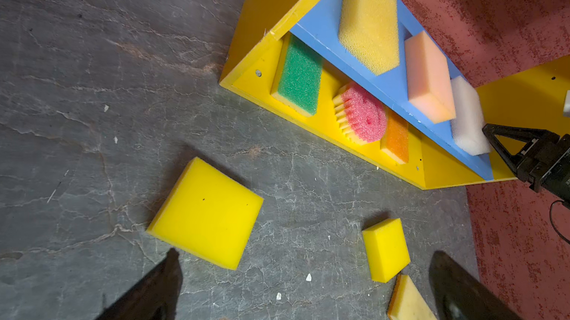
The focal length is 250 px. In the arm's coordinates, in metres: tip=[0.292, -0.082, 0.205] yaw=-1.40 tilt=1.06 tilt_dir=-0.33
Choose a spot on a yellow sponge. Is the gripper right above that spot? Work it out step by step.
Yellow sponge: pixel (368, 37)
Going straight down, the gripper lands at: (163, 252)
Offset right in the picture ≈ 0.107 m
Offset up in the picture ≈ 0.179 m
Picture right, in the arm's axes = (cos(yaw), sin(yaw)) = (cos(-1.40), sin(-1.40)) = (0.170, -0.985)
Picture up, in the arm's axes = (-sin(yaw), cos(yaw)) = (0.985, 0.170)
Move = offset right * picture right + offset up * picture up = 0.107 * (0.170, -0.985) + 0.179 * (0.985, 0.170) = (0.195, -0.075) m
Goal = tip + move = (0.292, -0.082) + (0.195, -0.075) = (0.487, -0.157) m
Length of the move = sqrt(0.195^2 + (-0.075)^2) = 0.209 m
Lined up (within 0.02 m)? 0.209 >= 0.02, so no
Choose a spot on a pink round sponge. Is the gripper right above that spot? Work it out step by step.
Pink round sponge: pixel (361, 114)
Going straight down, the gripper lands at: (163, 252)
Offset right in the picture ≈ 0.246 m
Offset up in the picture ≈ 0.185 m
Picture right, in the arm's axes = (cos(yaw), sin(yaw)) = (cos(-1.40), sin(-1.40)) = (0.170, -0.985)
Picture up, in the arm's axes = (-sin(yaw), cos(yaw)) = (0.985, 0.170)
Move = offset right * picture right + offset up * picture up = 0.246 * (0.170, -0.985) + 0.185 * (0.985, 0.170) = (0.224, -0.211) m
Goal = tip + move = (0.292, -0.082) + (0.224, -0.211) = (0.516, -0.293) m
Length of the move = sqrt(0.224^2 + (-0.211)^2) = 0.308 m
Lined up (within 0.02 m)? 0.308 >= 0.02, so no
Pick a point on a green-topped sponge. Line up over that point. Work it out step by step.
Green-topped sponge: pixel (297, 80)
Going straight down, the gripper lands at: (163, 252)
Offset right in the picture ≈ 0.126 m
Offset up in the picture ≈ 0.207 m
Picture right, in the arm's axes = (cos(yaw), sin(yaw)) = (cos(-1.40), sin(-1.40)) = (0.170, -0.985)
Picture up, in the arm's axes = (-sin(yaw), cos(yaw)) = (0.985, 0.170)
Move = offset right * picture right + offset up * picture up = 0.126 * (0.170, -0.985) + 0.207 * (0.985, 0.170) = (0.225, -0.089) m
Goal = tip + move = (0.292, -0.082) + (0.225, -0.089) = (0.517, -0.171) m
Length of the move = sqrt(0.225^2 + (-0.089)^2) = 0.242 m
Lined up before the move (within 0.02 m)? 0.242 >= 0.02, so no
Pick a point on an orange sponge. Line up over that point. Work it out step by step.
Orange sponge: pixel (430, 94)
Going straight down, the gripper lands at: (163, 252)
Offset right in the picture ≈ 0.226 m
Offset up in the picture ≈ 0.162 m
Picture right, in the arm's axes = (cos(yaw), sin(yaw)) = (cos(-1.40), sin(-1.40)) = (0.170, -0.985)
Picture up, in the arm's axes = (-sin(yaw), cos(yaw)) = (0.985, 0.170)
Move = offset right * picture right + offset up * picture up = 0.226 * (0.170, -0.985) + 0.162 * (0.985, 0.170) = (0.198, -0.195) m
Goal = tip + move = (0.292, -0.082) + (0.198, -0.195) = (0.490, -0.277) m
Length of the move = sqrt(0.198^2 + (-0.195)^2) = 0.278 m
Lined up before the move (within 0.02 m)? 0.278 >= 0.02, so no
